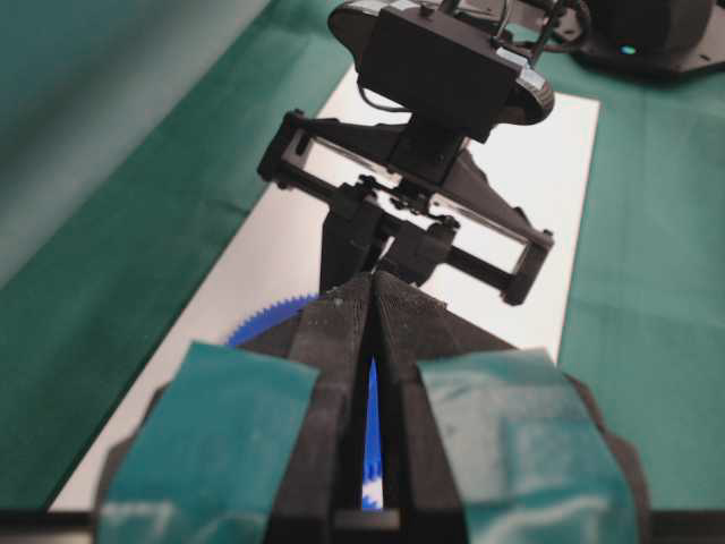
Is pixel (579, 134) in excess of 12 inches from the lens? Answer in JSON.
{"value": true}
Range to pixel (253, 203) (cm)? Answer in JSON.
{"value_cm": 44.8}
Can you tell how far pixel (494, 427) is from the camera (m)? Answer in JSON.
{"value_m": 0.076}
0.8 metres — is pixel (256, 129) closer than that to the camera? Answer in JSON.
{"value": true}
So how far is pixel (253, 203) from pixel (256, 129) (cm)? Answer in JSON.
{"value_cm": 8.0}
